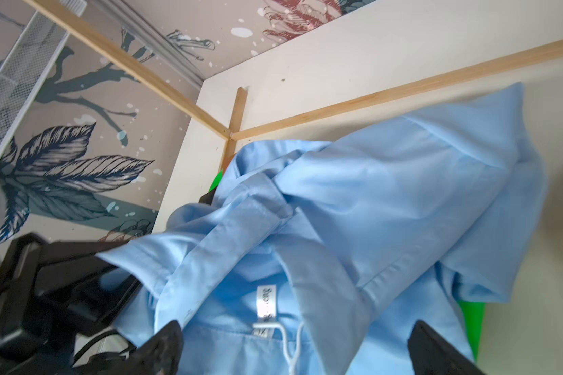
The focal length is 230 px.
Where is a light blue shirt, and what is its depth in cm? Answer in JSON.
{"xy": [384, 222], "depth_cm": 17.8}
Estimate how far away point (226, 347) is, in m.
0.170
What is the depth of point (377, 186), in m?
0.181
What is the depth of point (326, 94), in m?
0.448
